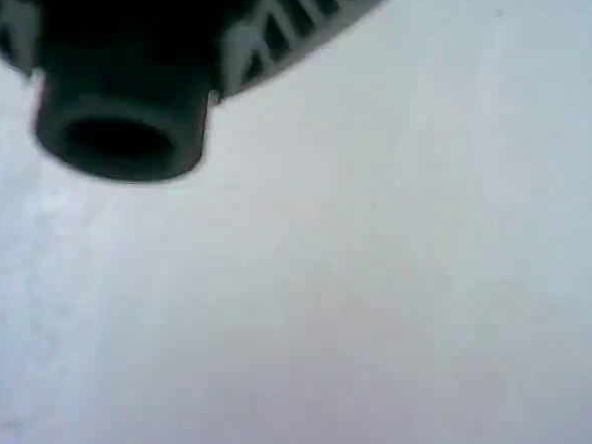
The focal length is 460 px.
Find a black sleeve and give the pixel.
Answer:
[120, 122]

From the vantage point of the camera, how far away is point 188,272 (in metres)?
0.256

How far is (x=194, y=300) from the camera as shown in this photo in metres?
0.256

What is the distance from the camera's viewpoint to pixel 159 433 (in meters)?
0.262

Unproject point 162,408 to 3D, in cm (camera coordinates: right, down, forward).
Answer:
(-7.5, 10.5, 26.1)

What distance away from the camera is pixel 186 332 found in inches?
10.12

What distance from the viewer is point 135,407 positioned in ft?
0.864

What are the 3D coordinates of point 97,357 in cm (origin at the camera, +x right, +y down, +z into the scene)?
(-11.4, 7.8, 26.6)

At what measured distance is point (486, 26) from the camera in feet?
0.746

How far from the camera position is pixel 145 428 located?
263 mm

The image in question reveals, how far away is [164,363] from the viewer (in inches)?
10.23
